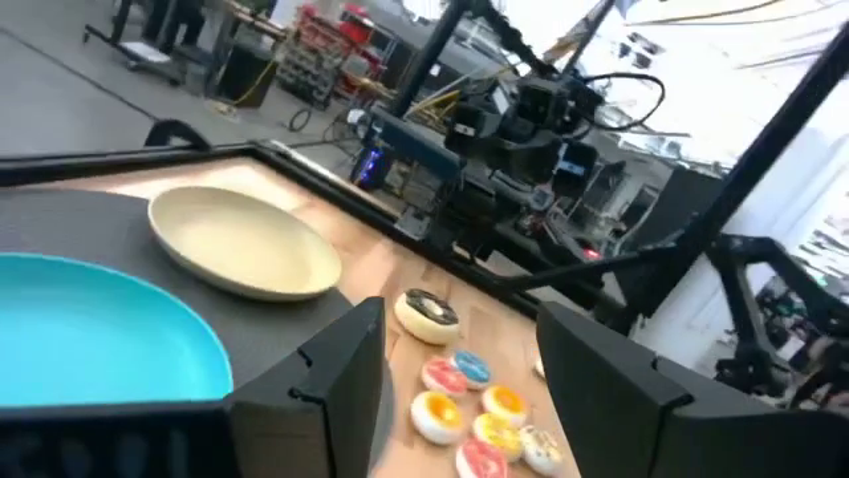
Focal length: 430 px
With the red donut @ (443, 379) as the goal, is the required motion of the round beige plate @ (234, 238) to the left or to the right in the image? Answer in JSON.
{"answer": "right"}
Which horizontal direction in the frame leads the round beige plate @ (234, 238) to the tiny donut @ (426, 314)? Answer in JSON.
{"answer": "right"}
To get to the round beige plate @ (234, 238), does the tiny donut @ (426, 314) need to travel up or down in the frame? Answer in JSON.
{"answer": "up"}
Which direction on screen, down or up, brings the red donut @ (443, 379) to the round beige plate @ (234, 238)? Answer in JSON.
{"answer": "up"}
